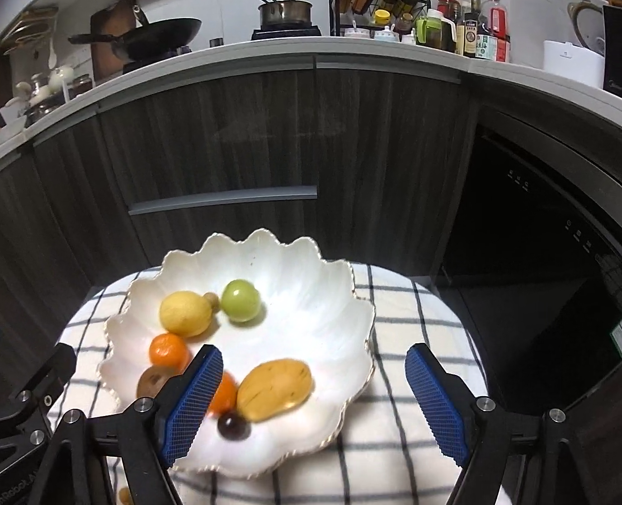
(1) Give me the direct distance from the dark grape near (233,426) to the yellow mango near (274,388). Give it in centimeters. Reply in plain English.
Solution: It comes to 5.1 cm.
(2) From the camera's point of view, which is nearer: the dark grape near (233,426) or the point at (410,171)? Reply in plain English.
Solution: Pretty sure it's the dark grape near (233,426).
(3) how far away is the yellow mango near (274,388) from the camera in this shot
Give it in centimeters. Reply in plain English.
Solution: Maybe 22.1 cm.
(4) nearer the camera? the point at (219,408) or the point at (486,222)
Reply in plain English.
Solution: the point at (219,408)
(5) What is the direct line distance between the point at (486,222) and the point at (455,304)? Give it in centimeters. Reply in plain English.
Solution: Just about 29.5 cm.
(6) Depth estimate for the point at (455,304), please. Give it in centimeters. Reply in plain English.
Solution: It's about 75.9 cm away.
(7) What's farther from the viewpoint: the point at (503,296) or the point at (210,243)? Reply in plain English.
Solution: The point at (503,296) lies farther out.
